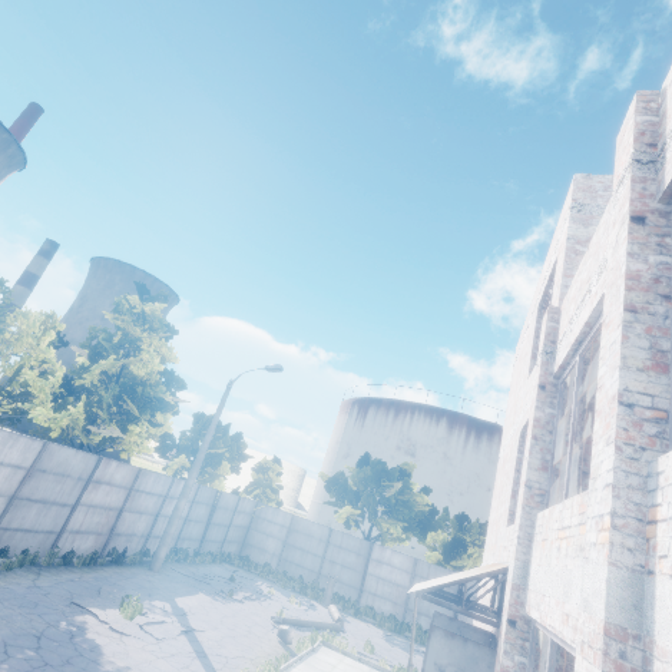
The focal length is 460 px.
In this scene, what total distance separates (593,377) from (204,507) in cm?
2441

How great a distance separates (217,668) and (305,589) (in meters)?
16.9

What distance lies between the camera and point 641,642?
2805mm

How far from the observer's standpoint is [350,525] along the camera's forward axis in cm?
3417

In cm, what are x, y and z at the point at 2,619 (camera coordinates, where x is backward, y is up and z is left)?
(-1100, -660, 784)

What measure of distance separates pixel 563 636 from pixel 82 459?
678 inches

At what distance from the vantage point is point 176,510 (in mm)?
21193

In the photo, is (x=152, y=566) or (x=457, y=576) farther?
(x=152, y=566)

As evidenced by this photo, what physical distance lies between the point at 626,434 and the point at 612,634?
1.21 metres

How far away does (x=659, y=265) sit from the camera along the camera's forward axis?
368cm

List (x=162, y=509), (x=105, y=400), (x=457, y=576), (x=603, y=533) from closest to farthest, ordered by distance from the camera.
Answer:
(x=603, y=533)
(x=457, y=576)
(x=105, y=400)
(x=162, y=509)

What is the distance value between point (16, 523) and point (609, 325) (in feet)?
59.6

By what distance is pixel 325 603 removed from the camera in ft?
85.9

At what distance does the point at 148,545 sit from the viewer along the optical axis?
22.5m

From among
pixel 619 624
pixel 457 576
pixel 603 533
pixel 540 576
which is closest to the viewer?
pixel 619 624

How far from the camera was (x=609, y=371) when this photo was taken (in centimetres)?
368

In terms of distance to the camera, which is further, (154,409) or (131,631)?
(154,409)

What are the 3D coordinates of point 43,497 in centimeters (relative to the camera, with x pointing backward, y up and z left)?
(-1595, -552, 1011)

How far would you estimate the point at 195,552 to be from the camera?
26.1 meters

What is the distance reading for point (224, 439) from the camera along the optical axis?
112ft

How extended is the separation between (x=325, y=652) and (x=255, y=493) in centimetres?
1821

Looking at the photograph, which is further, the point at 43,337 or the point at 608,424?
the point at 43,337

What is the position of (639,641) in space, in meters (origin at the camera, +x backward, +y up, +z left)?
(-2.81, -1.75, -1.75)
